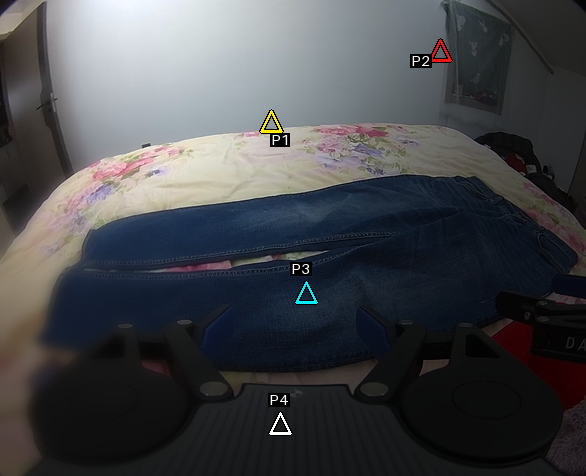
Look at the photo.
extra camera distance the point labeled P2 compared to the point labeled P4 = 1.547 metres
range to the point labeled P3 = 0.381 metres
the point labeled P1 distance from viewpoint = 1.886 metres
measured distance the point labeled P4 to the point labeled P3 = 0.333 metres
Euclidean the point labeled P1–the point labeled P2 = 1.574 metres
